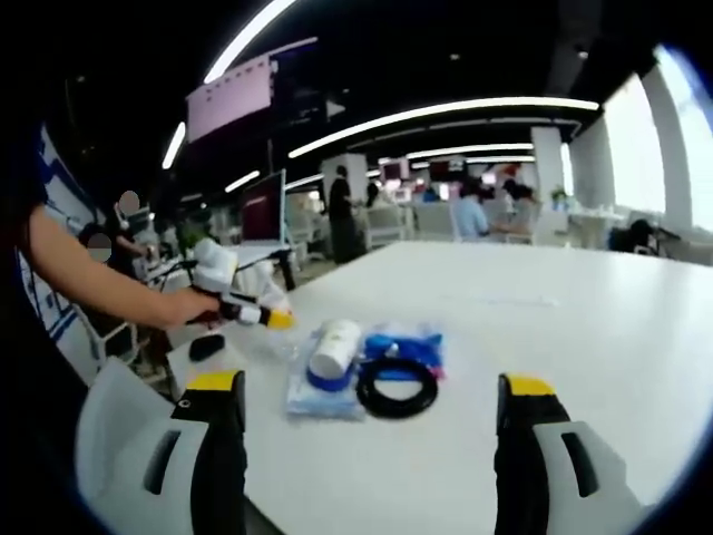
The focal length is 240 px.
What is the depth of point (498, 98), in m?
2.492
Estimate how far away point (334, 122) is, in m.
3.913
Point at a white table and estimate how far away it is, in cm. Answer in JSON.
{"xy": [557, 323], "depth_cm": 34.6}
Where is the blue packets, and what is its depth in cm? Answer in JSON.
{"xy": [410, 340], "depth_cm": 35.3}
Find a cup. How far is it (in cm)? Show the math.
Location: (335, 348)
Edge pixels: (316, 341), (355, 356)
Size in the image = sqrt((355 - 316)^2 + (356 - 341)^2) = 42 px
True size ≈ 5.9 cm
Depth = focal length * true size / size in the image = 240 * 5.9 / 42 = 33.7 cm
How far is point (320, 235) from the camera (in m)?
3.968
